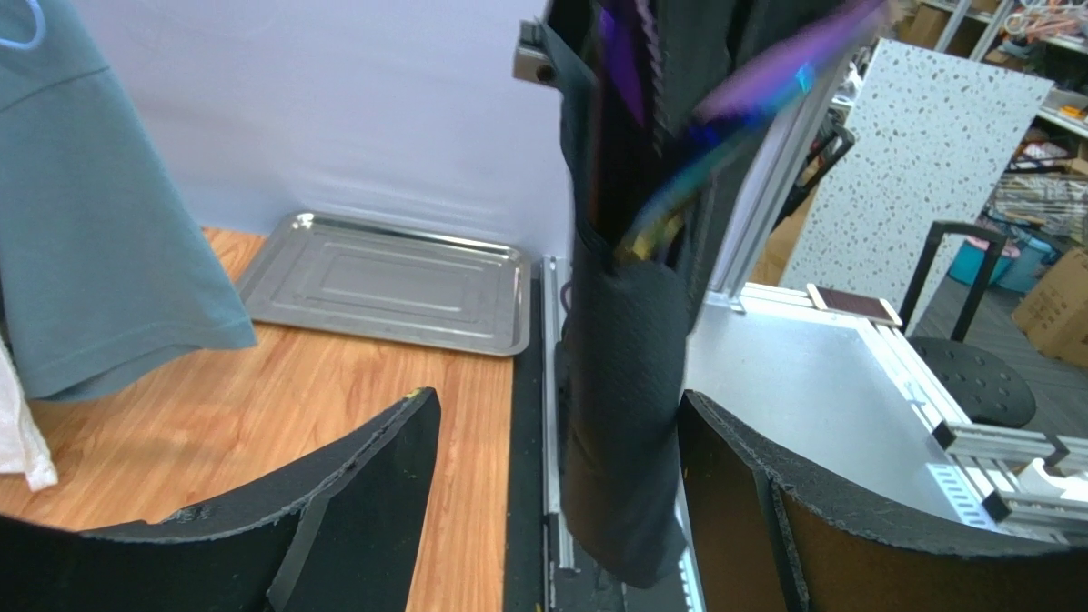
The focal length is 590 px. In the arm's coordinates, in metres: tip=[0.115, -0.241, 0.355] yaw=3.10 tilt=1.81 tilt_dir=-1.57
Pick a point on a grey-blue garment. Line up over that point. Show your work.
Grey-blue garment: pixel (94, 245)
Spot straight below the gripper: below the image
Error right in the image: about -0.290 m
Error up in the image: about 0.236 m
Image right, in the arm's axes = (cos(yaw), sin(yaw)) = (cos(3.10), sin(3.10)) = (-0.999, 0.042)
Image up, in the arm's axes = (-sin(yaw), cos(yaw)) = (-0.042, -0.999)
Move = error right * image right + error up * image up = -0.290 * (-0.999, 0.042) + 0.236 * (-0.042, -0.999) = (0.280, -0.248) m
Goal = tip + move = (0.115, -0.241) + (0.280, -0.248) = (0.395, -0.489) m
Length of the move = sqrt(0.280^2 + (-0.248)^2) = 0.374 m
Lined up to begin with (within 0.02 m)? 0.374 >= 0.02, so no
